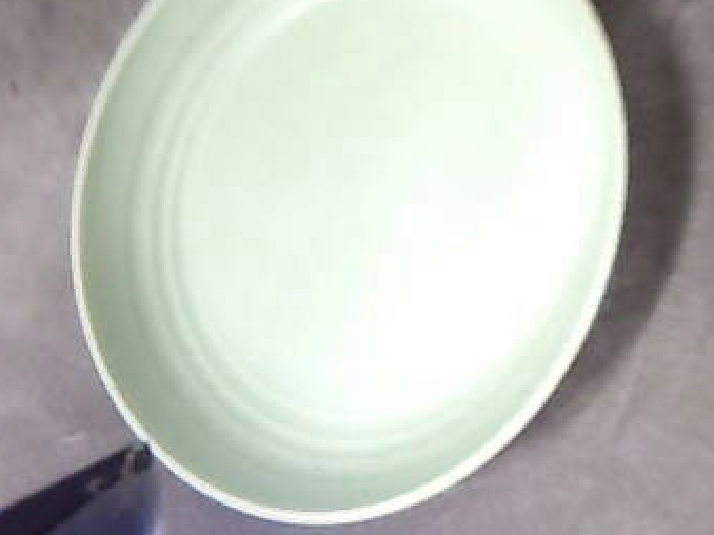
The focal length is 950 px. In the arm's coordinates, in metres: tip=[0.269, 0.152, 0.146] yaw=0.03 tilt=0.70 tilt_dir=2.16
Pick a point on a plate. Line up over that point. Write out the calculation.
Plate: pixel (350, 194)
Spot straight below the gripper: (696, 477)
Gap right in the image ≈ -0.107 m
Gap up in the image ≈ 0.088 m
Image right, in the arm's axes = (cos(yaw), sin(yaw)) = (cos(0.03), sin(0.03)) = (1.000, 0.030)
Image up, in the arm's axes = (-sin(yaw), cos(yaw)) = (-0.030, 1.000)
Move = gap right * image right + gap up * image up = -0.107 * (1.000, 0.030) + 0.088 * (-0.030, 1.000) = (-0.110, 0.085) m
New position = tip + move = (0.269, 0.152) + (-0.110, 0.085) = (0.159, 0.237) m
Distance to move = sqrt((-0.110)^2 + 0.085^2) = 0.139 m
Already lined up (within 0.02 m)? 0.139 >= 0.02, so no
